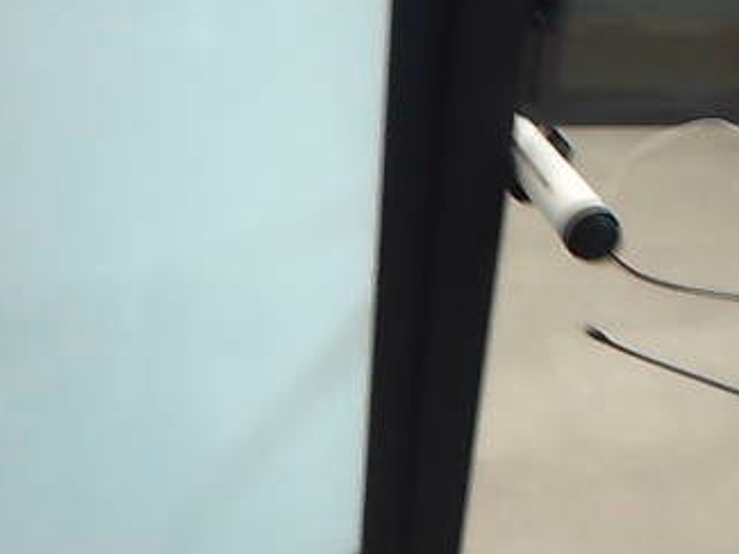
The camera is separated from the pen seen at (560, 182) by 11.0 inches.
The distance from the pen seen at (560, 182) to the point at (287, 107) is 3.1 inches.
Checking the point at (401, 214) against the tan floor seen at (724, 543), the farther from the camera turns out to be the tan floor seen at (724, 543).
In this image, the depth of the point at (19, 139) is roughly 11.3 inches.
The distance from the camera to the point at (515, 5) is 10.8 inches.
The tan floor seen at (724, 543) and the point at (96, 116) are 47.1 inches apart.
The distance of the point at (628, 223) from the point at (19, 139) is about 75.6 inches.
